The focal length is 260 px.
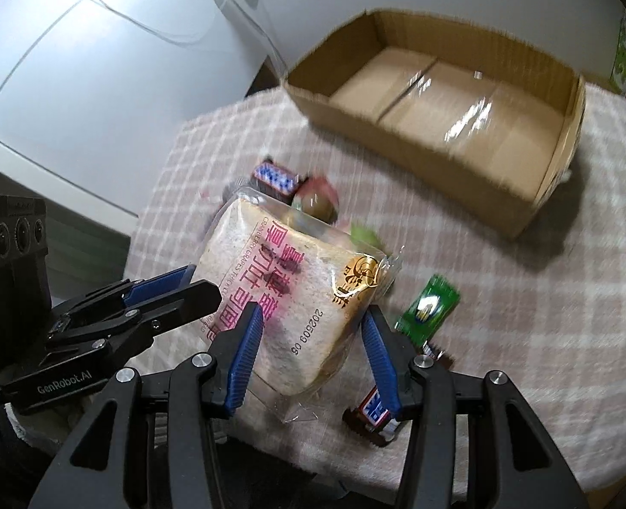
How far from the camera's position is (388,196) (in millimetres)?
216

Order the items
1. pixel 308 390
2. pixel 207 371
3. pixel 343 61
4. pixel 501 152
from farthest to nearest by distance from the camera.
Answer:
pixel 343 61
pixel 501 152
pixel 308 390
pixel 207 371

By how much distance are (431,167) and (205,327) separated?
18.3 cm

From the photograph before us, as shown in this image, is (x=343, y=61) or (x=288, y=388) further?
(x=343, y=61)

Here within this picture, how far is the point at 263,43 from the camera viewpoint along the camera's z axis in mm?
606

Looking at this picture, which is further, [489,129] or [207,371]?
[489,129]

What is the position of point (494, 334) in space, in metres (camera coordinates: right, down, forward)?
(0.128, 0.058, 0.149)

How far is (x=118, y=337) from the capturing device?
89 mm

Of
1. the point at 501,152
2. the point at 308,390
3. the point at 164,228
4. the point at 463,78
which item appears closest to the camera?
the point at 308,390

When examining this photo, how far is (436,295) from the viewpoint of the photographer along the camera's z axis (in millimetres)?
171

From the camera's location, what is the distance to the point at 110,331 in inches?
3.59

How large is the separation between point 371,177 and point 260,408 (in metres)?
0.233

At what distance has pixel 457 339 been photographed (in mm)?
161

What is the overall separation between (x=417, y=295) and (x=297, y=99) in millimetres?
206

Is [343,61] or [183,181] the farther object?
[183,181]

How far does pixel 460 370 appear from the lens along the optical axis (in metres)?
0.153

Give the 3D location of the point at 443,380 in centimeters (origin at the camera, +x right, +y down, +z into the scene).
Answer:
(3.9, 3.8, 6.7)

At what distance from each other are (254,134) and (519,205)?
1.010 ft

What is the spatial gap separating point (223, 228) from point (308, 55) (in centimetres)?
21.2

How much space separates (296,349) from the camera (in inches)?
4.69

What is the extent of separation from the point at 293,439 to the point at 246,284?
0.508 feet

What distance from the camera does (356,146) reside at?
0.797 feet

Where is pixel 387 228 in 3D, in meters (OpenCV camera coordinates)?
(0.061, -0.021, 0.209)
